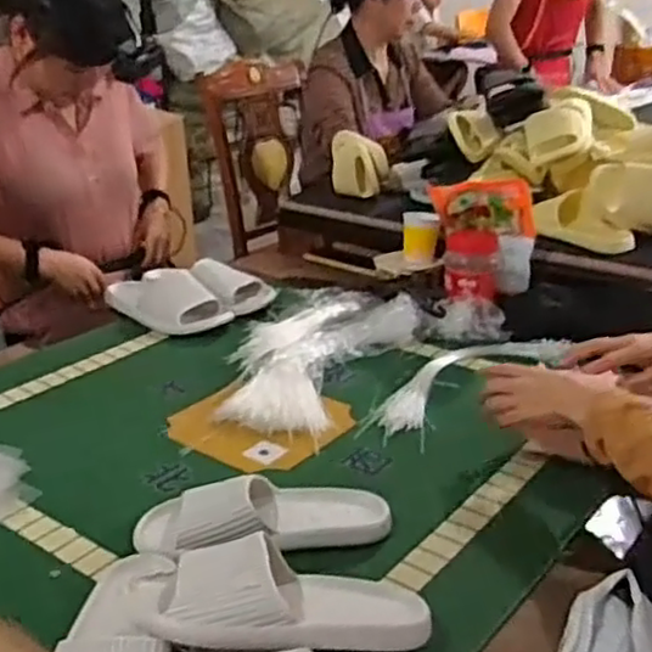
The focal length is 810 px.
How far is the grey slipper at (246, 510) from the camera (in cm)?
87.4
